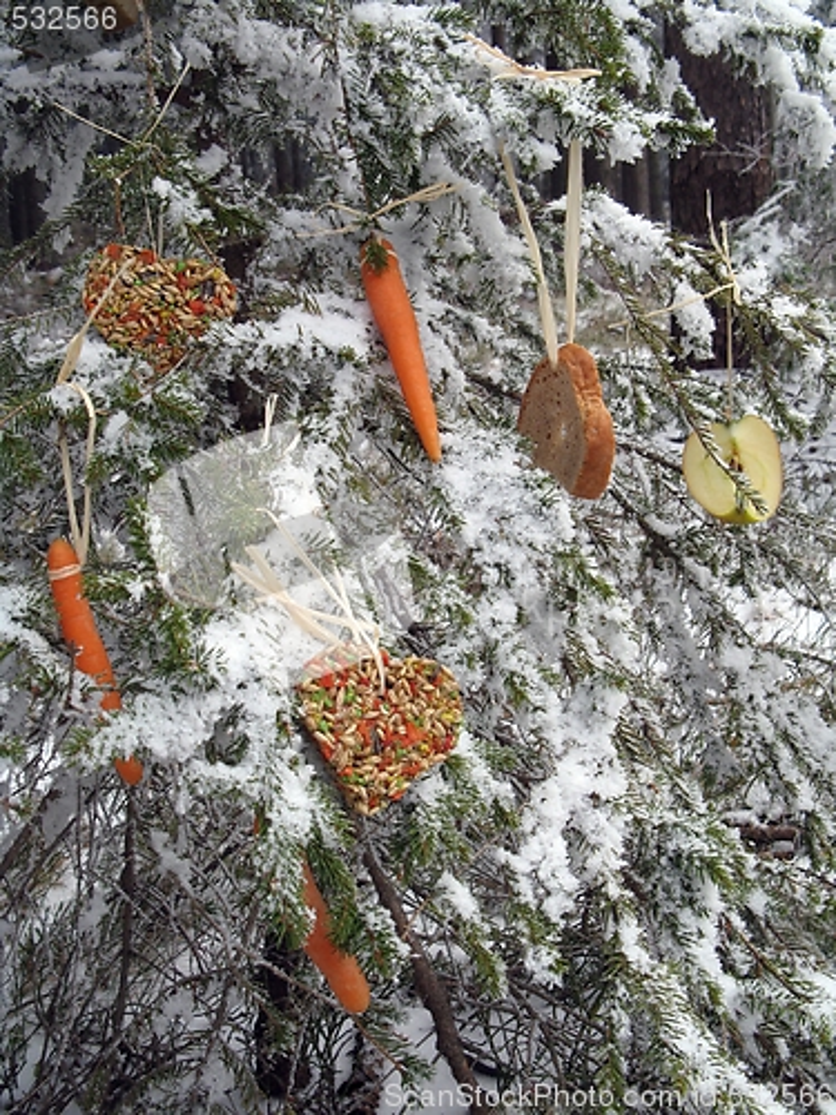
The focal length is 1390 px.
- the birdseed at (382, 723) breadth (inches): 3
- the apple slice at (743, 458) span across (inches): 3
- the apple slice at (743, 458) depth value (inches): 37
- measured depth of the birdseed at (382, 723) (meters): 0.73
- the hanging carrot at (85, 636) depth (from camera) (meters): 0.77
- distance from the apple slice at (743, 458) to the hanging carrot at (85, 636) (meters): 0.45
